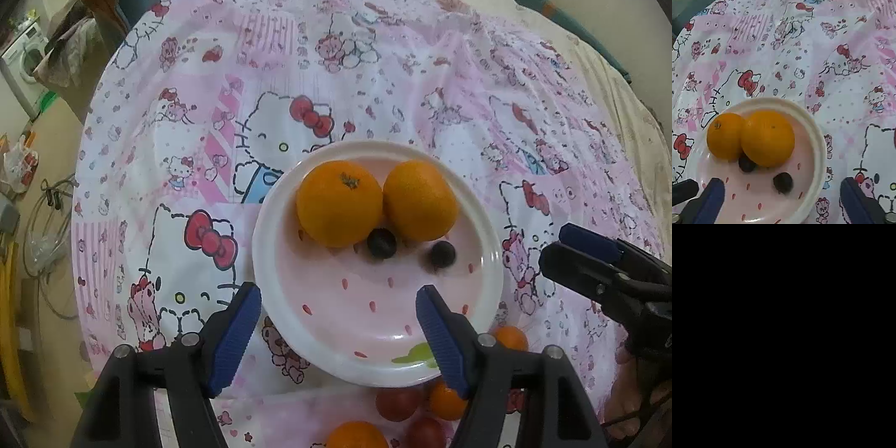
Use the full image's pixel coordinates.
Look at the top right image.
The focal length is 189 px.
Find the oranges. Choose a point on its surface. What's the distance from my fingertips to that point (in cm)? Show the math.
Where the fingertips would meet: at (783, 183), depth ≈ 12.9 cm
Oranges: at (724, 136), depth ≈ 22.1 cm
Ahead = object depth - fingertip depth = 22.1 - 12.9 = 9.2 cm
Right of the fingertips ≈ -7.1 cm
Down from the fingertips ≈ -3.1 cm
Distance = √(ahead² + right² + down²) = √(9.2² + (-7.1)² + (-3.1)²) = 12.0 cm
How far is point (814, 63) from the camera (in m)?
0.274
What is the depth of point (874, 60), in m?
0.231
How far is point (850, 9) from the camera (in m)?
0.307
